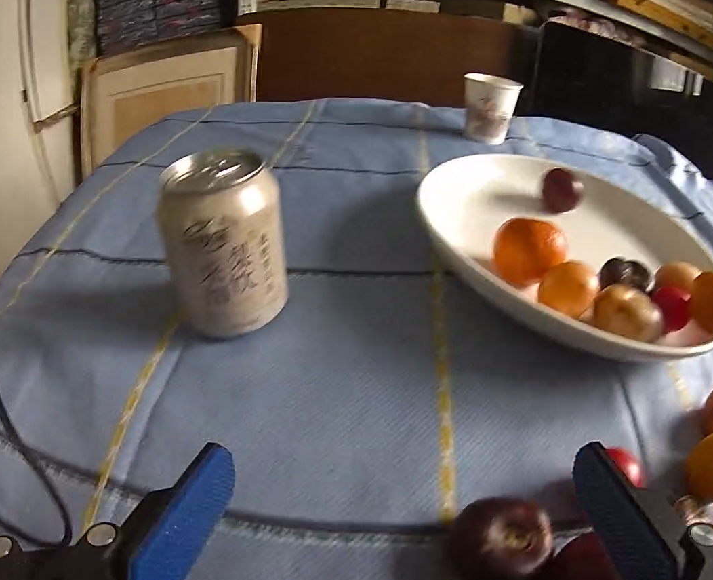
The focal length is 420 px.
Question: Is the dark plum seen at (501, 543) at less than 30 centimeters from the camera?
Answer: yep

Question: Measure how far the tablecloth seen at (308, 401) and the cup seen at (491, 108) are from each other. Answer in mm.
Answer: roughly 430 millimeters

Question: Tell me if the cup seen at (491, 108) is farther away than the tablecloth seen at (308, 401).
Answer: yep

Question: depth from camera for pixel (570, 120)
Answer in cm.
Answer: roughly 111.6 centimeters

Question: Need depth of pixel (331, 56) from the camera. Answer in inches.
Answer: roughly 45.7 inches

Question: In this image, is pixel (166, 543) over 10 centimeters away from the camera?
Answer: nope

